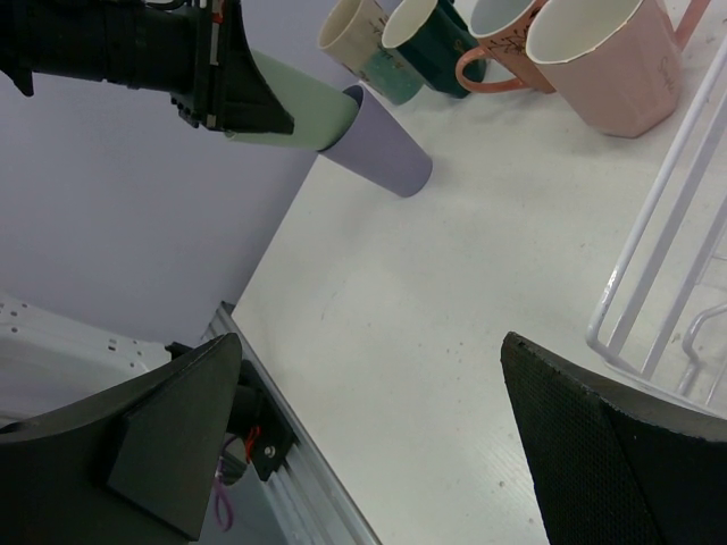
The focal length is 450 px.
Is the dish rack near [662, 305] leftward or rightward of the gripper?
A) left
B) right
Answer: B) right
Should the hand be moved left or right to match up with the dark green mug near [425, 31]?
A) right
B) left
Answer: A) right
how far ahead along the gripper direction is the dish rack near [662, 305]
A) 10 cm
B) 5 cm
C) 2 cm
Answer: A) 10 cm
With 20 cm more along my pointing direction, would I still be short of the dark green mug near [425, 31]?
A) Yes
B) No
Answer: A) Yes
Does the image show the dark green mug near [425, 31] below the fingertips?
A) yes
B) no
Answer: B) no
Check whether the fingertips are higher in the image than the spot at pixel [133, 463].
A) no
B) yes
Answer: B) yes
